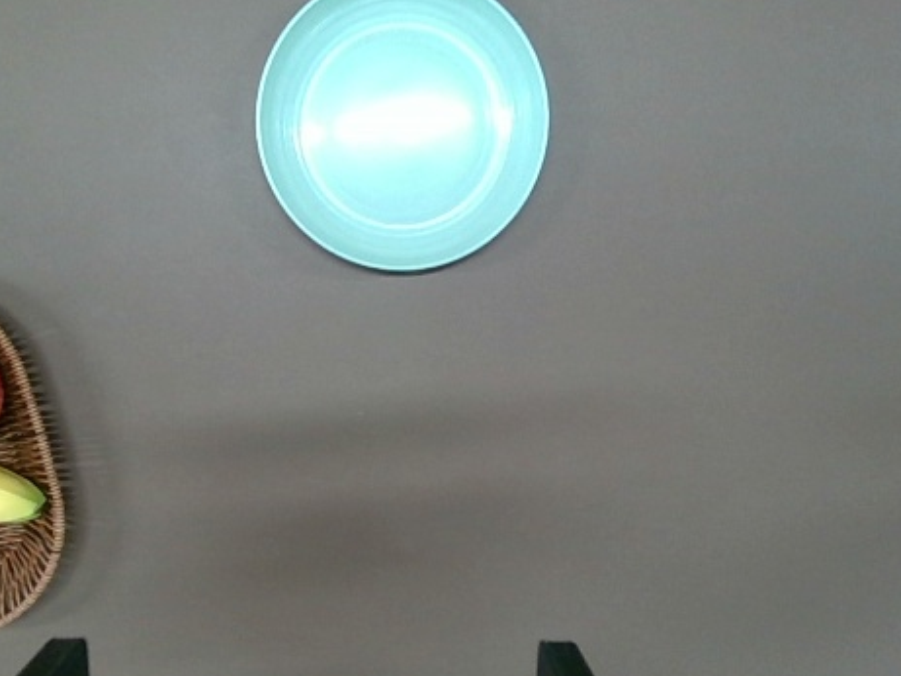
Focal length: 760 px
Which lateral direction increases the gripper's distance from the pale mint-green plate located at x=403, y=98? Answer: left
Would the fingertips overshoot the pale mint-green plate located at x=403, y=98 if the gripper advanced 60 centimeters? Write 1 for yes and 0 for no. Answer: 1
